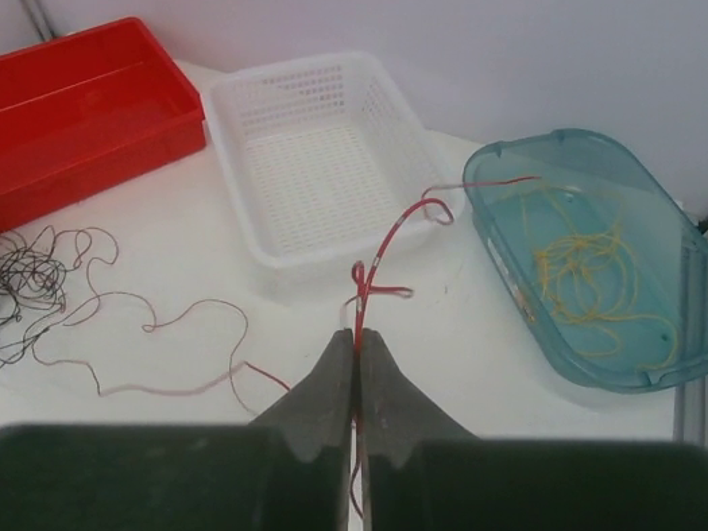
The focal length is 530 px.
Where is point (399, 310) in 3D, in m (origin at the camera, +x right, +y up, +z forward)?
(0.058, -0.057, 0.664)

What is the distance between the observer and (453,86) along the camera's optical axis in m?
0.79

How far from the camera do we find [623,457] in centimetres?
3.3

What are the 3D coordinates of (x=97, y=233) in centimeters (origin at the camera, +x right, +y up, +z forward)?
(-35.1, 4.3, 72.1)

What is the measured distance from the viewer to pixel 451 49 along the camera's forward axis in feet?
2.43

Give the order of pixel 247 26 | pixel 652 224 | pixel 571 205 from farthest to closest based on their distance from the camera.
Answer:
pixel 247 26 → pixel 571 205 → pixel 652 224

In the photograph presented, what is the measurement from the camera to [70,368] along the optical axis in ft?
1.99

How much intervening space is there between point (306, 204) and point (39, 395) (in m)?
0.41

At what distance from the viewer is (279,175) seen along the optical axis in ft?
2.57

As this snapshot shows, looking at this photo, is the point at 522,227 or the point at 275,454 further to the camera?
the point at 522,227

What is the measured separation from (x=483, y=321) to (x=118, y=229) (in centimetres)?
50.6

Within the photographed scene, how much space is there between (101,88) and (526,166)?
70.8 centimetres

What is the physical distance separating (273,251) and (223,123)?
8.07 inches

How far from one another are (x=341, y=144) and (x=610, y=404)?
523 mm

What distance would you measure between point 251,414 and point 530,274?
399 millimetres

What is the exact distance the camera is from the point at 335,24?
78.0cm

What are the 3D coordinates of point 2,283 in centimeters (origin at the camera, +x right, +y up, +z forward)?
(-45.0, -2.3, 66.9)

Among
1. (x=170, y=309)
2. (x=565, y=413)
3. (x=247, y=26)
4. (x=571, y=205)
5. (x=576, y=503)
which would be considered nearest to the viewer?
(x=576, y=503)

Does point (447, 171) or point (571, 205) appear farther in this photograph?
point (571, 205)

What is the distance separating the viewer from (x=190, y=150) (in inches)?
31.53

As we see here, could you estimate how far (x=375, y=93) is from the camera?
2.601 feet

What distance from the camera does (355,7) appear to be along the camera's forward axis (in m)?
0.74

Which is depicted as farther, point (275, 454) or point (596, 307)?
point (596, 307)
